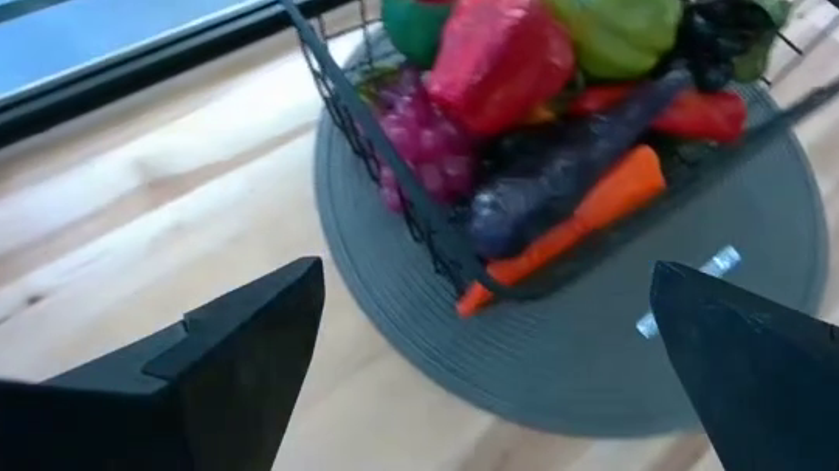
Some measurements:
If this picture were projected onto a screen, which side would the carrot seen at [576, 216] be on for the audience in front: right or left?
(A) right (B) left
(A) right
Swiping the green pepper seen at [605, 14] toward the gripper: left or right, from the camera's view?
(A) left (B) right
(A) left
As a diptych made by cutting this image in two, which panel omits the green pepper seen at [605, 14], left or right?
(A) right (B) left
(B) left
